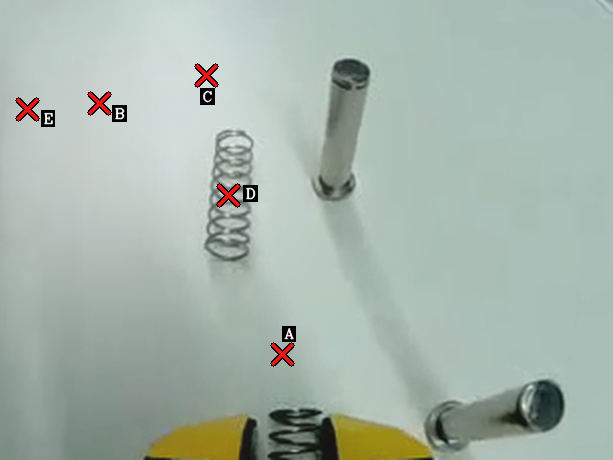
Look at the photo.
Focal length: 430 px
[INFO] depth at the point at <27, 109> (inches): 7.2
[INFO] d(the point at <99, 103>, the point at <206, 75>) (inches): 2.2
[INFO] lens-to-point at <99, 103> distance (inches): 7.3
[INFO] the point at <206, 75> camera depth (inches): 7.7
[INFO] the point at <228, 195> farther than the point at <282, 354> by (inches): 1.1
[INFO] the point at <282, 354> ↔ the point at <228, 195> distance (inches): 2.5
